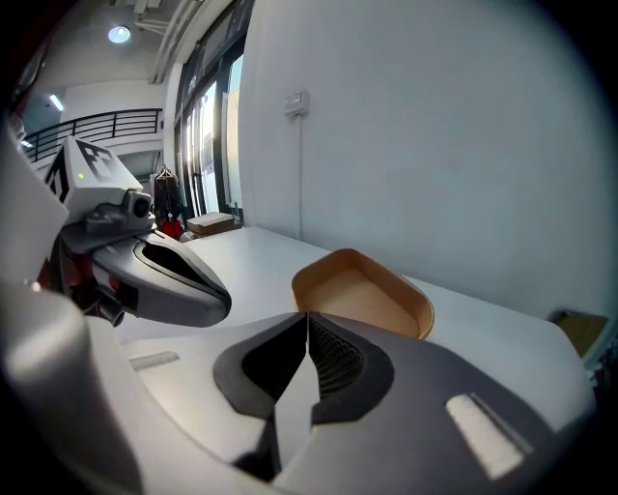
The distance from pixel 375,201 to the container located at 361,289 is 11.1 inches.
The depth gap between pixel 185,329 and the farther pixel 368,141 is 6.4 inches.
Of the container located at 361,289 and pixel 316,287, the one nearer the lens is the container located at 361,289.
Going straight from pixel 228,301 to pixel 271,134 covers 24.9 inches.
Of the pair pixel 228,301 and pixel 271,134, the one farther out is pixel 271,134.
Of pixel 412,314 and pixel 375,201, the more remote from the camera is pixel 375,201.
